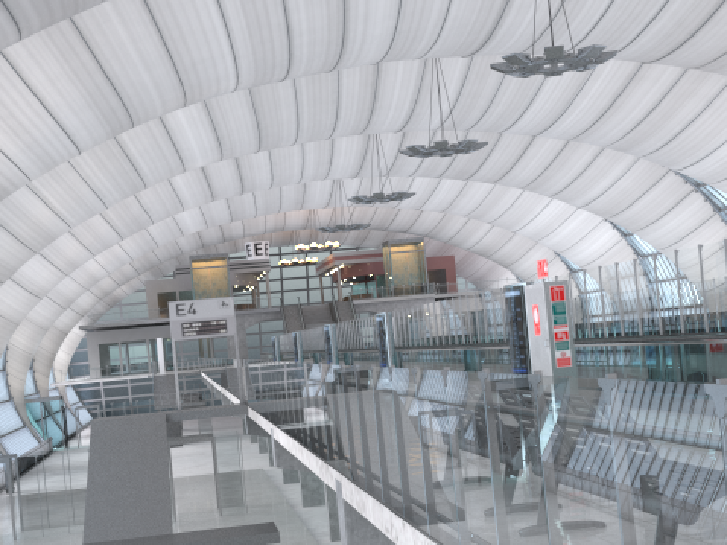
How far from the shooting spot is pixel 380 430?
10.1m

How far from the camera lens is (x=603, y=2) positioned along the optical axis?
157 feet

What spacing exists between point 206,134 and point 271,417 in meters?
42.7

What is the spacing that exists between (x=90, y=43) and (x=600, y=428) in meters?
40.5

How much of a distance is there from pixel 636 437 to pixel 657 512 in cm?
27

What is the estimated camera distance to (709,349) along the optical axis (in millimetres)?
15732

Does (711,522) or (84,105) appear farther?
(84,105)

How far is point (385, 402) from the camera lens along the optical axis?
9703mm

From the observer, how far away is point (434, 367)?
109 ft

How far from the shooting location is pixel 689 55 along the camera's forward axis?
5231 centimetres

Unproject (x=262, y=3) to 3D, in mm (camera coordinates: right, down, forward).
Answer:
(-3267, -8731, 44535)

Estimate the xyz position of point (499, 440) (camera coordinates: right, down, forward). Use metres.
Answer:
(0.63, 0.78, 6.22)

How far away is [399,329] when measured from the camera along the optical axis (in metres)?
47.5

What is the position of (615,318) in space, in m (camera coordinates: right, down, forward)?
(4.49, 0.83, 23.85)

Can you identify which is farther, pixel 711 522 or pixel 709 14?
pixel 709 14

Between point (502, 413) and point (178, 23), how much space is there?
39541 millimetres

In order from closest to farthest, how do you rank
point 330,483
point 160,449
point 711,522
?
point 711,522 → point 330,483 → point 160,449

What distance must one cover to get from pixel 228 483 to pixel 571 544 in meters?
47.8

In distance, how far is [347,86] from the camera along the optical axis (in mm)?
63592

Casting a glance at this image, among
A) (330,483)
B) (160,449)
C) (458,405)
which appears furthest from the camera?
(160,449)

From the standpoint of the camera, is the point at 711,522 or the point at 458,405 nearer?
the point at 711,522

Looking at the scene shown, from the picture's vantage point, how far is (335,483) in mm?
13721

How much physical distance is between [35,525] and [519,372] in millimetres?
35373
